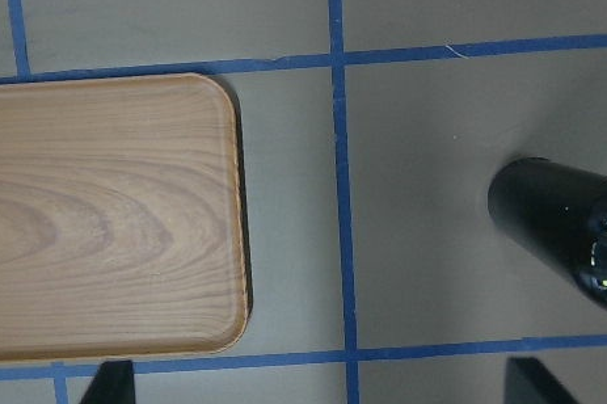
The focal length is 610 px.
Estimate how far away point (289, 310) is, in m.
0.496
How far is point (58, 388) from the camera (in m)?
0.507
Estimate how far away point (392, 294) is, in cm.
49.3
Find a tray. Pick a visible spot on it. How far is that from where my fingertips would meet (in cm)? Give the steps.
Where the fingertips would meet: pixel (315, 373), depth ~ 16.0 cm
Tray: pixel (57, 219), depth ~ 48.7 cm
Ahead = object depth - fingertip depth = 48.7 - 16.0 = 32.7 cm
Right of the fingertips ~ -18.1 cm
Down from the fingertips ~ -0.6 cm
Total distance = sqrt(ahead**2 + right**2 + down**2) = sqrt(32.7**2 + (-18.1)**2 + (-0.6)**2) = 37.4 cm
